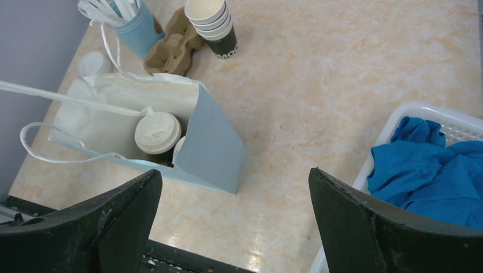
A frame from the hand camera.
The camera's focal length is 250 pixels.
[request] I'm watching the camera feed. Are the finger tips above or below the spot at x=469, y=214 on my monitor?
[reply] Above.
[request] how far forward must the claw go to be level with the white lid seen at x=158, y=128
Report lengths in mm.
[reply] 241
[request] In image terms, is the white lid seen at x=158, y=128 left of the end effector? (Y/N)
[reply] Y.
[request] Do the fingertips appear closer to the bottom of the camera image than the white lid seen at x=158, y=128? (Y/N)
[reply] Y.
